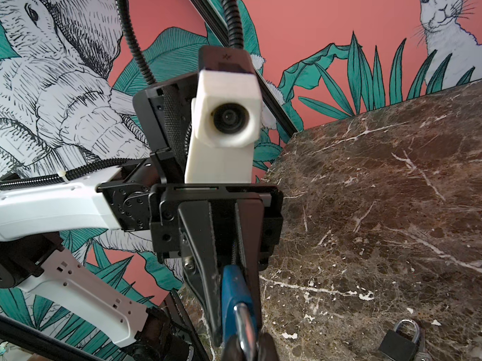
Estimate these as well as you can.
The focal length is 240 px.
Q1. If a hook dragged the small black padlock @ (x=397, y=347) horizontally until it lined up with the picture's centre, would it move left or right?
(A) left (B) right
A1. (A)

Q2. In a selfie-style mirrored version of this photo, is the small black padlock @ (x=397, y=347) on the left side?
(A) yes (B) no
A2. (A)

